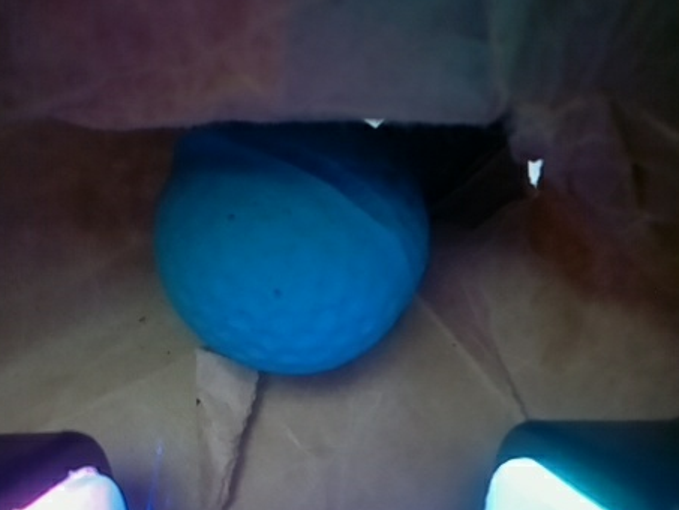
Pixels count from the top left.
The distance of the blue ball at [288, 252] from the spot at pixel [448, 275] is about 4 centimetres.
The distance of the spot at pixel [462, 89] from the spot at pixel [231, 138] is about 3 centimetres.
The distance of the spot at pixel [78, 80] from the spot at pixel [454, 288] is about 7 centimetres.
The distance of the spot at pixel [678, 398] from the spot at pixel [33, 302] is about 11 centimetres.
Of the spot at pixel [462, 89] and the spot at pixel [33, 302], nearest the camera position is the spot at pixel [462, 89].
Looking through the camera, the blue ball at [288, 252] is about 6 centimetres away.
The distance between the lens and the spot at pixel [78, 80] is 5 centimetres.
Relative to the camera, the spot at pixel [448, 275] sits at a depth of 9 centimetres.
